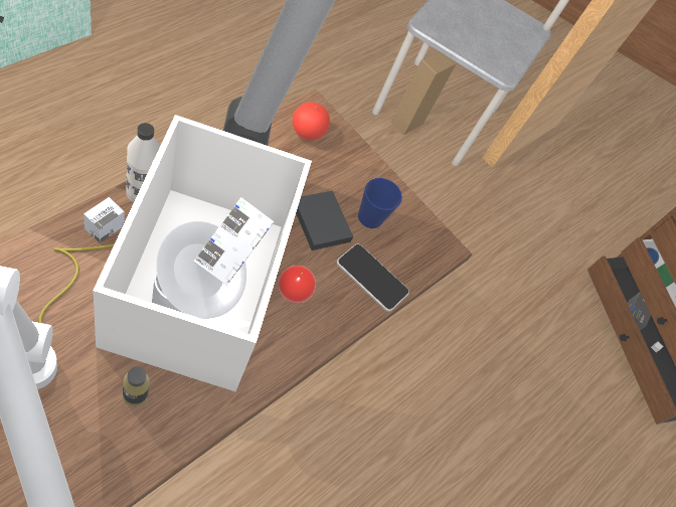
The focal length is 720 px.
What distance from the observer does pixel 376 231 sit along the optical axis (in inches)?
61.12

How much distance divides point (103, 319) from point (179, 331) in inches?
5.29

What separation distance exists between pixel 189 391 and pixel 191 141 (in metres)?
0.456

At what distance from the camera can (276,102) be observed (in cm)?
131.4

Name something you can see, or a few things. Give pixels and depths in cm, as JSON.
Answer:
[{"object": "box", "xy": [233, 241], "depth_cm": 118.3}, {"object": "bottle", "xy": [136, 386], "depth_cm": 116.4}]

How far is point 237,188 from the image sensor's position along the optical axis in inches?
55.71

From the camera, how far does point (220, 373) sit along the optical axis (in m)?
1.237

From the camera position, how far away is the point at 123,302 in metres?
1.092

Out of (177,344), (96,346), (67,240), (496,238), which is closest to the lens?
(177,344)

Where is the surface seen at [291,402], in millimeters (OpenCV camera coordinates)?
(-144, 460, 2227)

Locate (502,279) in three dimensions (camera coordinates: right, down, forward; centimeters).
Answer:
(59.9, 9.4, 268.4)

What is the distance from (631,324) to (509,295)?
42.1 cm

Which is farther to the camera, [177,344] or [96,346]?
[96,346]

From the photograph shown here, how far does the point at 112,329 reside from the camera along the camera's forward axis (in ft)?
3.883

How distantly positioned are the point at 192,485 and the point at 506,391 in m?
1.076

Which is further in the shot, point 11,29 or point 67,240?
point 11,29

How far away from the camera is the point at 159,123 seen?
2.636 m

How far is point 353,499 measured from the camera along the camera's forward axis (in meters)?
2.128
